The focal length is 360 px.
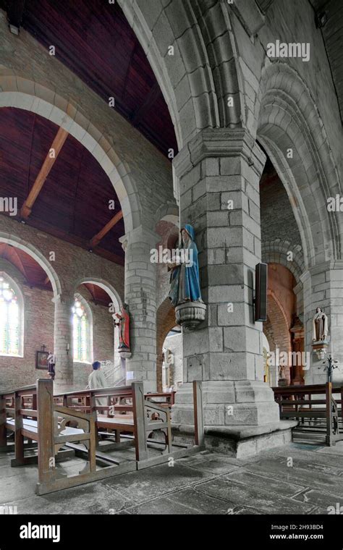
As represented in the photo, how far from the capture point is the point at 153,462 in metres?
3.01

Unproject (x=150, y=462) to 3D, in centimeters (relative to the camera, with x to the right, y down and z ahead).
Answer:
(-18, 154, 298)

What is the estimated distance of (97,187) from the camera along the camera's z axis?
11.7 m

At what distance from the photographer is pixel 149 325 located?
838 centimetres

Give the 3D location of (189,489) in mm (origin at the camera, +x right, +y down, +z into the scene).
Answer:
(115, 1397, 2361)

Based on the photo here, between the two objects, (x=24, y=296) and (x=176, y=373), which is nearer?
(x=24, y=296)

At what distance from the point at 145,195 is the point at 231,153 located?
4769 millimetres

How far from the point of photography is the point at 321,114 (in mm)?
8117

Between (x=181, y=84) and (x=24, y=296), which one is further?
(x=24, y=296)

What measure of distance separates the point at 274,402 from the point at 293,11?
24.0 feet

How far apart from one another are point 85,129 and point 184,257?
5.51 metres

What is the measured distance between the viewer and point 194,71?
4.61 m

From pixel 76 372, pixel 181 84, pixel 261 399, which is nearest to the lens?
pixel 261 399

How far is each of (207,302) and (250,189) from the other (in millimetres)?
1575

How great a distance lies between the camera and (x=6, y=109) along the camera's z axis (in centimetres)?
880

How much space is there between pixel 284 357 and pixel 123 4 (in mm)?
11360

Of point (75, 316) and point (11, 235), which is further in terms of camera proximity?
point (75, 316)

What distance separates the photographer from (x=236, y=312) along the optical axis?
4.05 metres

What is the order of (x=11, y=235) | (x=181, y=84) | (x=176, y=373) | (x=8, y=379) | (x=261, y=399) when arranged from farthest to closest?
(x=176, y=373)
(x=8, y=379)
(x=11, y=235)
(x=181, y=84)
(x=261, y=399)

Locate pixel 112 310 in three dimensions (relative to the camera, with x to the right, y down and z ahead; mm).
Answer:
(-3061, 1822, 18828)

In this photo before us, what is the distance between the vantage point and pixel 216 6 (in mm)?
4539

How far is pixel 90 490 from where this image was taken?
2363 millimetres

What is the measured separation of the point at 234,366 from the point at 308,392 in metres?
1.55
